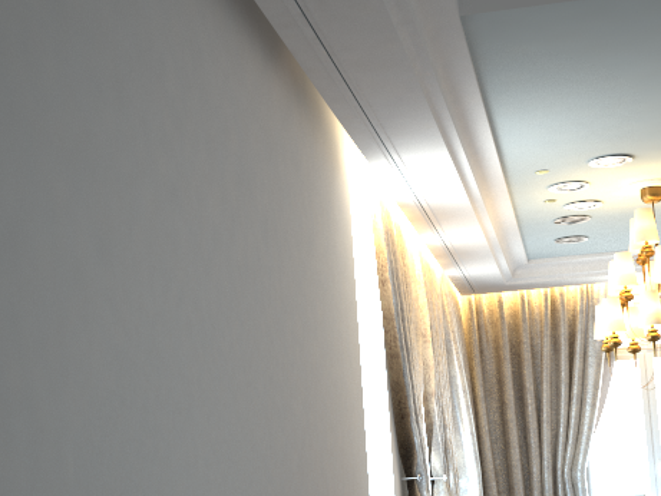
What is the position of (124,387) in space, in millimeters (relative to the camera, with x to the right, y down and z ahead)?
(-829, 561, 5074)

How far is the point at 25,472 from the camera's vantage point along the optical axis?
4091mm

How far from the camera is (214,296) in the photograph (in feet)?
21.3

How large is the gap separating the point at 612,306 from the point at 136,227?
324 inches

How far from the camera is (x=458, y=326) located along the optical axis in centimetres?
1729

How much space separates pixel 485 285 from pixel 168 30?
11898 millimetres

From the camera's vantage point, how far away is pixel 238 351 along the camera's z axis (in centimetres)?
685

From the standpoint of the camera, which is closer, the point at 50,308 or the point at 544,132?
the point at 50,308

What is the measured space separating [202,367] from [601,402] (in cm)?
1265

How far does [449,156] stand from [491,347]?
8.14 meters

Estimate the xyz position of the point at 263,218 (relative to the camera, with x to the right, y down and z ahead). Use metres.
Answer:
(-0.41, -0.17, 7.73)

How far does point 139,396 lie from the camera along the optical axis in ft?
17.2

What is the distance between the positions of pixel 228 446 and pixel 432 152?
463 centimetres

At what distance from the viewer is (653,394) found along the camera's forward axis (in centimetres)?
1805

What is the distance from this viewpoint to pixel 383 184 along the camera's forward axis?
37.6ft

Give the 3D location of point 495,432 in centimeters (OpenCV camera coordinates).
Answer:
(238, 266, 1819)

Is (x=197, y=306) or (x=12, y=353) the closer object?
(x=12, y=353)

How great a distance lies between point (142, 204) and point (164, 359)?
0.69 meters

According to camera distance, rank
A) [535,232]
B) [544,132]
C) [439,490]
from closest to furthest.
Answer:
[544,132] < [439,490] < [535,232]

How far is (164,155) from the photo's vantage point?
19.4ft

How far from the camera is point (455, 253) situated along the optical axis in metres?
15.0

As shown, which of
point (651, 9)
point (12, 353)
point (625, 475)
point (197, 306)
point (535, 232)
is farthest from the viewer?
point (625, 475)

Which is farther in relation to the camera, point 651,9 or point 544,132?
point 544,132
